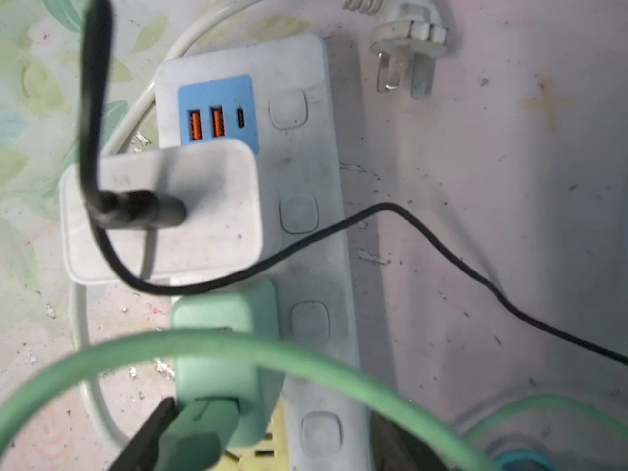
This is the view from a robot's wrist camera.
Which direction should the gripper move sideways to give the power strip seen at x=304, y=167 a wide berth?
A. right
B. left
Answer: B.
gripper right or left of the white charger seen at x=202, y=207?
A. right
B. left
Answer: A.
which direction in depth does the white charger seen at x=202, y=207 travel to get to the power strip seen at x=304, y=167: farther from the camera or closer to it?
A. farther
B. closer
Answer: A.
